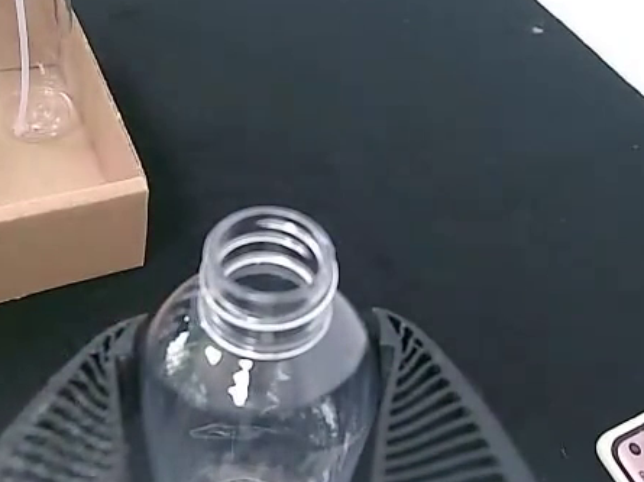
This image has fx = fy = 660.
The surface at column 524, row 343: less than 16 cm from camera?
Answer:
Nope
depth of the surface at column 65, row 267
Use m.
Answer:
Roughly 0.277 m from the viewpoint.
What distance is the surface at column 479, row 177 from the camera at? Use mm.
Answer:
It's about 371 mm away.
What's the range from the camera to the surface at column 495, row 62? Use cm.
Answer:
That's 43.8 cm.
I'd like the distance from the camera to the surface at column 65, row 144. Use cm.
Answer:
Approximately 32.4 cm.
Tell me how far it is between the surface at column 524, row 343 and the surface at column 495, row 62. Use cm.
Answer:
Straight line: 20.7 cm.
